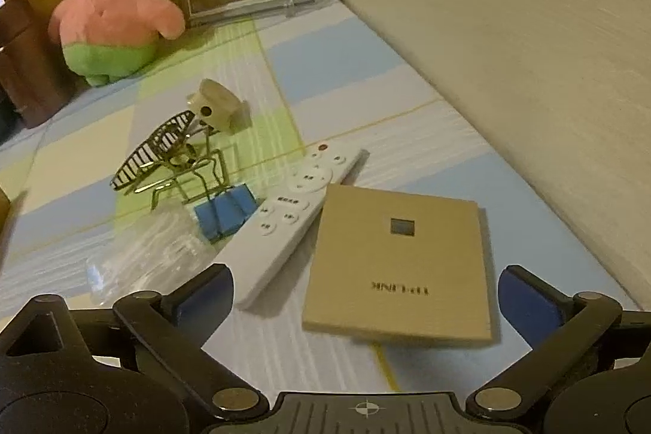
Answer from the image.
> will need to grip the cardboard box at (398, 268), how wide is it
0.087 meters
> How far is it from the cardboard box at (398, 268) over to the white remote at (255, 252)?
0.085 meters
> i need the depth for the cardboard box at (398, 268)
0.215 meters
